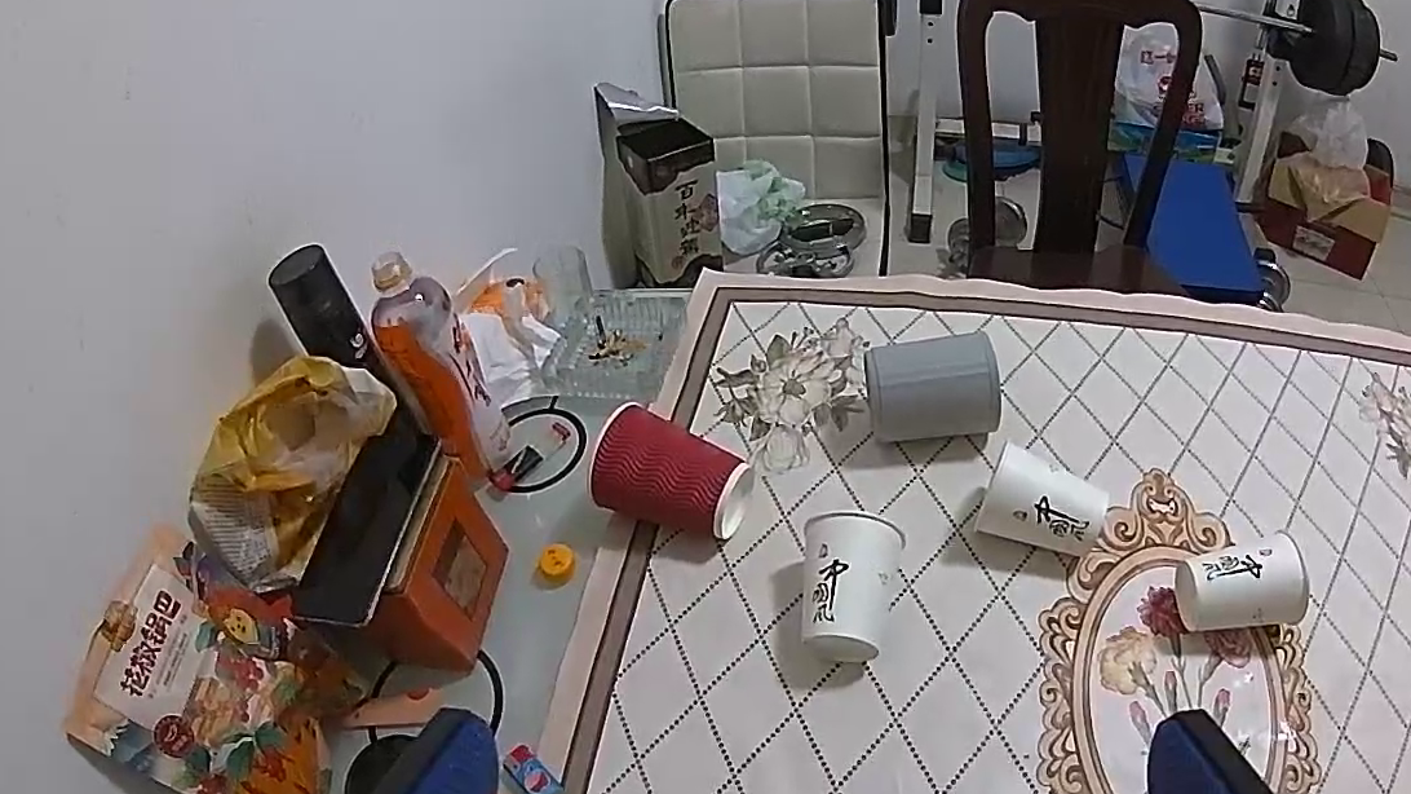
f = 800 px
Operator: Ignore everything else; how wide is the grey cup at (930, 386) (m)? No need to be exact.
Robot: 0.11 m
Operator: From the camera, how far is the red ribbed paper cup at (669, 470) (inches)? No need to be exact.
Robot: 23 in
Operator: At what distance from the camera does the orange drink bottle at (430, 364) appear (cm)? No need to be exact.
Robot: 57 cm
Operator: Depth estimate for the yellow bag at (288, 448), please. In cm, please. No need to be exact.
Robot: 49 cm
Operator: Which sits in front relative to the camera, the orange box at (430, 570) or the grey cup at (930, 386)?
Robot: The orange box
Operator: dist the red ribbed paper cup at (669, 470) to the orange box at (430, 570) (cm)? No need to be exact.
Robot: 19 cm
